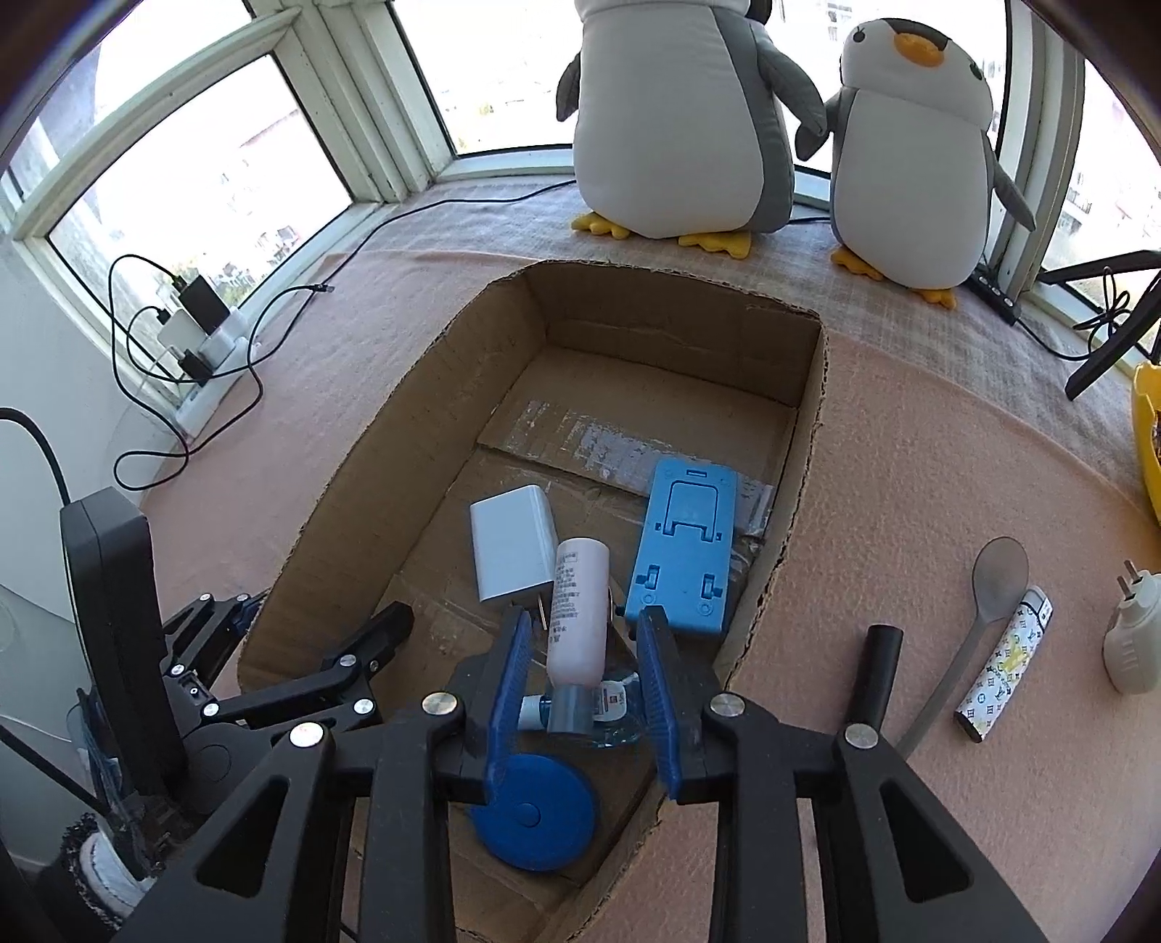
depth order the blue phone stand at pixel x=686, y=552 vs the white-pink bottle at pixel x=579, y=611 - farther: blue phone stand
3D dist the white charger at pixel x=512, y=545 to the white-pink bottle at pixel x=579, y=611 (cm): 5
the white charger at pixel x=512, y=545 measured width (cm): 4
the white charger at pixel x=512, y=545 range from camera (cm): 18
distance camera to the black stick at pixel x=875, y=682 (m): 0.14
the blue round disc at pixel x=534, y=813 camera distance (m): 0.14
